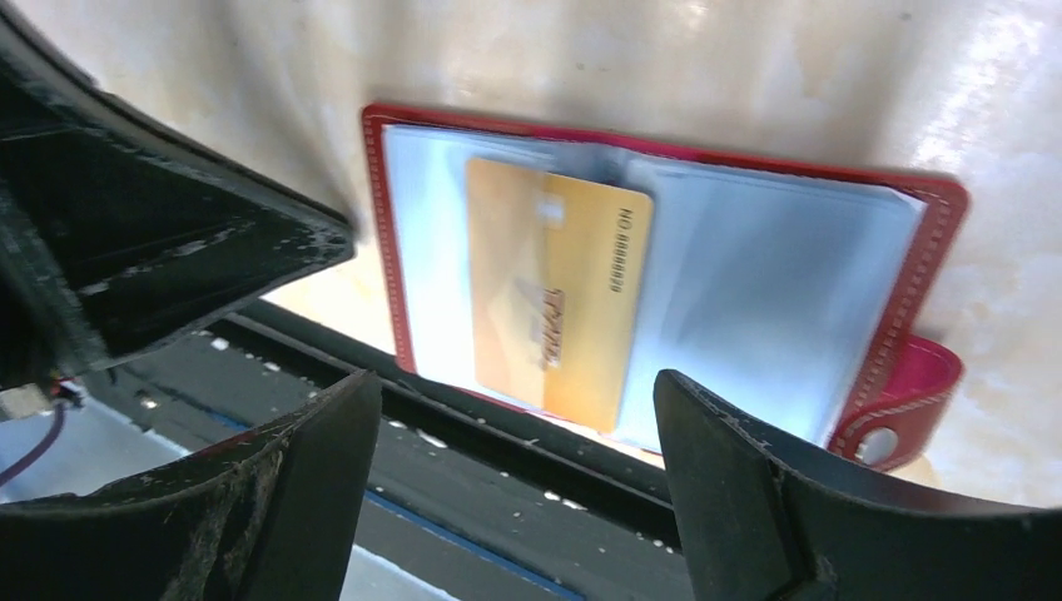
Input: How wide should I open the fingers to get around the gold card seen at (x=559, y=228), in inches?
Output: Approximately 2.1 in.
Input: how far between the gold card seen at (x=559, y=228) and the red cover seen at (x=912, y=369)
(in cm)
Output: Approximately 9.7 cm.
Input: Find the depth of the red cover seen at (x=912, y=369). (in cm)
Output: Approximately 13.5 cm.
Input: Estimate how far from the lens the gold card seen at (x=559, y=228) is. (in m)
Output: Approximately 0.151 m.
